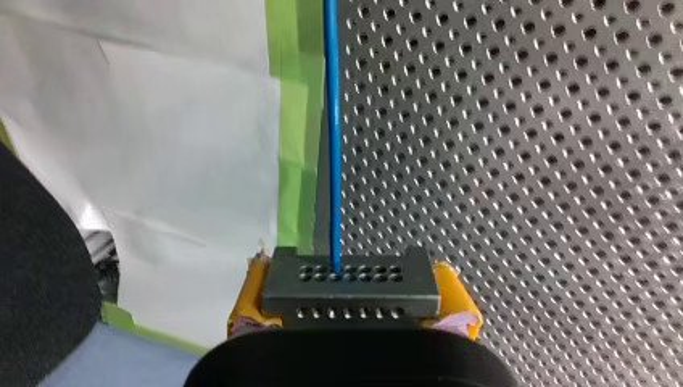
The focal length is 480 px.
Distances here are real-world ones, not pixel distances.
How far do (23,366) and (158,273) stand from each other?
0.666 feet

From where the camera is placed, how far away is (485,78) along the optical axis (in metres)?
0.37

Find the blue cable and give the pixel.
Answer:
(332, 128)

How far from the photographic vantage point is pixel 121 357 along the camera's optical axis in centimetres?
76.3

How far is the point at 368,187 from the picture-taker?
45.8 cm

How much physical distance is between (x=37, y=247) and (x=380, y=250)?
43.8 cm

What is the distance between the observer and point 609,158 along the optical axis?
371 millimetres

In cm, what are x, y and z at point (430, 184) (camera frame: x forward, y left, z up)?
(43.4, -7.8, 2.0)

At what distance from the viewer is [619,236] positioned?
1.320 feet

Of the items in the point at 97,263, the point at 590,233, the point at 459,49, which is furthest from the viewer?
the point at 97,263

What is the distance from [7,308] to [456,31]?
58.6cm

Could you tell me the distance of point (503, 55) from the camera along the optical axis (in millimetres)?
356

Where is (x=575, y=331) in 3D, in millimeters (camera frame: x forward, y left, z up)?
(469, -224, -120)

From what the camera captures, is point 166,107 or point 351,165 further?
point 166,107

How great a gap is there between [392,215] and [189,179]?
0.24m

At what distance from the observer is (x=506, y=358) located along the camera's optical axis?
0.52 metres

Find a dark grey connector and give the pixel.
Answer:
[351, 282]

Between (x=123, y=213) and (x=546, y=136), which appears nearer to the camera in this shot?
(x=546, y=136)

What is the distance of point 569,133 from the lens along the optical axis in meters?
0.37
